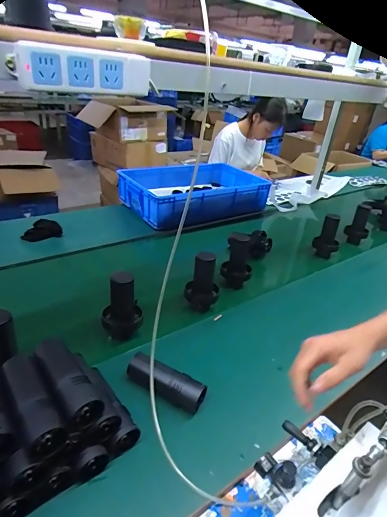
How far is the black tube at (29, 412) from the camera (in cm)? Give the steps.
Endpoints: (9, 359), (52, 453)
True size ≈ 15.6 cm
Size in the image = √((52 − 9)² + (453 − 359)²) = 103 px
Focal length ≈ 330 px
Distance = focal length × true size ÷ size in the image = 330 × 15.6 ÷ 103 = 50.0 cm
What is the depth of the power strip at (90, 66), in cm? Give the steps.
Endpoints: (15, 64), (150, 77)
True size ≈ 17.7 cm
Size in the image = √((150 − 15)² + (77 − 64)²) = 136 px
Distance = focal length × true size ÷ size in the image = 330 × 17.7 ÷ 136 = 42.9 cm
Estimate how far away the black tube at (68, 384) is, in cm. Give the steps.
Endpoints: (47, 339), (90, 425)
True size ≈ 15.9 cm
Size in the image = √((90 − 47)² + (425 − 339)²) = 96 px
Distance = focal length × true size ÷ size in the image = 330 × 15.9 ÷ 96 = 54.7 cm
